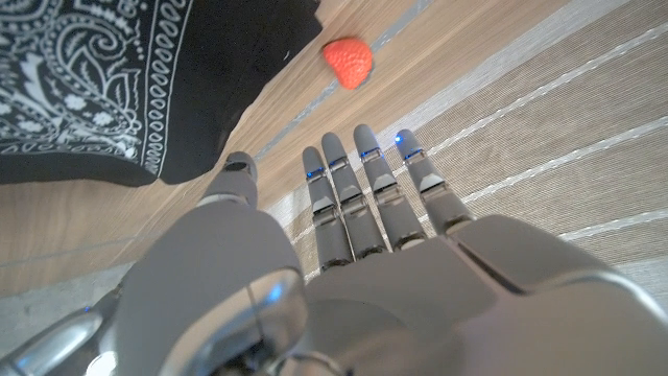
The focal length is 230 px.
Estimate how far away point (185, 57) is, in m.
0.161
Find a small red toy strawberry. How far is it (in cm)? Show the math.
Pixel: (348, 63)
Edge pixels: (333, 71), (370, 48)
Span in pixels = sqrt((370 - 333)^2 + (71 - 48)^2) = 44 px
Actual span: about 4.1 cm
Distance from the camera = focal length * actual span / span in pixels = 230 * 4.1 / 44 = 21.4 cm
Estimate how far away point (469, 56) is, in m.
0.383
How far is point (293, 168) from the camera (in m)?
0.526
